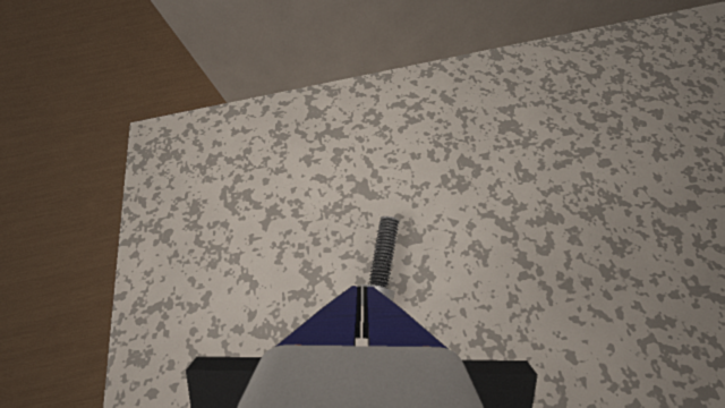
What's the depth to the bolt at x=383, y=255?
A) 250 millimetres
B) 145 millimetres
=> A
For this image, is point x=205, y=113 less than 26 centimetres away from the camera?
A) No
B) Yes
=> A
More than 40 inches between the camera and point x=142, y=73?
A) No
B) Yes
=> B
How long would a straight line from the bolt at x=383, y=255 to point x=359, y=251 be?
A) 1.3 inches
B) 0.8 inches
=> A
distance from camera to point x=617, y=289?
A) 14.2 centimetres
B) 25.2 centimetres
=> B
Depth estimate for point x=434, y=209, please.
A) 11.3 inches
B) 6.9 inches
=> A
